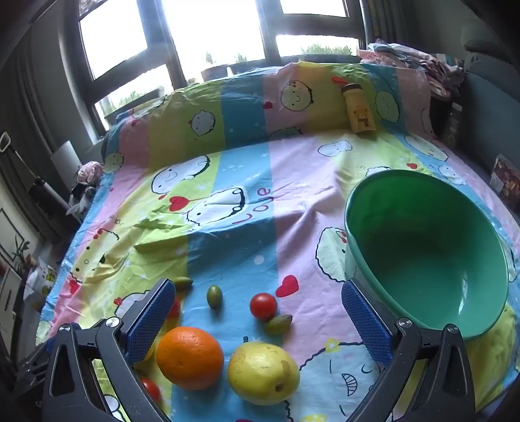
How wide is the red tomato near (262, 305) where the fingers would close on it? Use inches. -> 1.1
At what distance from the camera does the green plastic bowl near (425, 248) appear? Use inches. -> 7.5
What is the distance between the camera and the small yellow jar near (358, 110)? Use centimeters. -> 40.1
